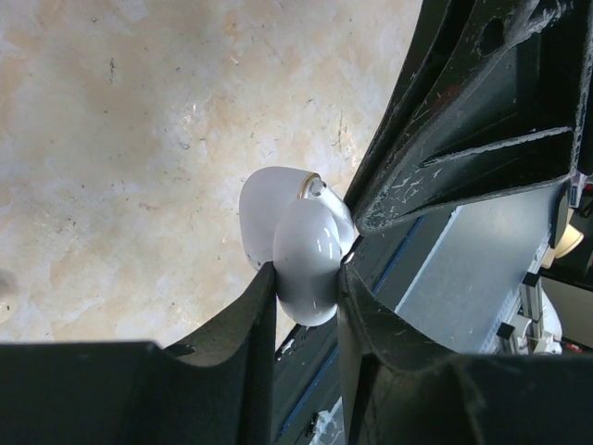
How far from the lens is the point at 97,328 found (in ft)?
0.72

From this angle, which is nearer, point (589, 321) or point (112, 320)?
point (112, 320)

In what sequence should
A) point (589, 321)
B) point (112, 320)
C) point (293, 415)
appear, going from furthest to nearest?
point (589, 321)
point (293, 415)
point (112, 320)

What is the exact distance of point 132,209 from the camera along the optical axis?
8.44 inches

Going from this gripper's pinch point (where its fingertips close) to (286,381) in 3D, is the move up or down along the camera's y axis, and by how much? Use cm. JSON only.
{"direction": "down", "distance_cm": 11.7}

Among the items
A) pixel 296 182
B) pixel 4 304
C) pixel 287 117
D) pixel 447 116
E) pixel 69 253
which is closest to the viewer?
pixel 447 116

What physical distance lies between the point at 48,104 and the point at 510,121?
0.611ft

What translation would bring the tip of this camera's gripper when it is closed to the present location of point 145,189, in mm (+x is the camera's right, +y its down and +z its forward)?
(-86, -37, 68)

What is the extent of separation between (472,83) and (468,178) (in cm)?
4.5

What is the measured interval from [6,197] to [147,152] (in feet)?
0.21

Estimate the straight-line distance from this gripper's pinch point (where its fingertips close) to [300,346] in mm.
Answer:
214

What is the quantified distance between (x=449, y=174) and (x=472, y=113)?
0.03m

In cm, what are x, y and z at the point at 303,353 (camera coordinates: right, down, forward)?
(0.6, 11.5, 35.0)

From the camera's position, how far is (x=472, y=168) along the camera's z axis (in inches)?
5.66

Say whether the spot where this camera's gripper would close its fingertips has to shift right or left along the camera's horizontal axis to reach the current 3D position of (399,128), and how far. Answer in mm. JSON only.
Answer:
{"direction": "right", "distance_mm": 32}

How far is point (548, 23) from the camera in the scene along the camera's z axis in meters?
0.10

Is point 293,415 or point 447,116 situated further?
point 293,415

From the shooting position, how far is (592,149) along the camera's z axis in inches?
4.98

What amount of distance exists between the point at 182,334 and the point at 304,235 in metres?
0.17

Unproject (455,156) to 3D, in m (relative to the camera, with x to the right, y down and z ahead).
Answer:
(0.053, -0.022, 0.132)

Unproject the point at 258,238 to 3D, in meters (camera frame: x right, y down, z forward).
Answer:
(-0.015, 0.006, 0.157)

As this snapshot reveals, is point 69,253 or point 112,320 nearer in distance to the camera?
point 69,253

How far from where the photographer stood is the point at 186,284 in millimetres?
250

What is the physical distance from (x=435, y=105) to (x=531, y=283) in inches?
31.78

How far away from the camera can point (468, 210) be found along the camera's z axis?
0.51m

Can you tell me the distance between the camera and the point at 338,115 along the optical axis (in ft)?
1.00

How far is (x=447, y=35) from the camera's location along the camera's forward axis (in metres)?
0.13
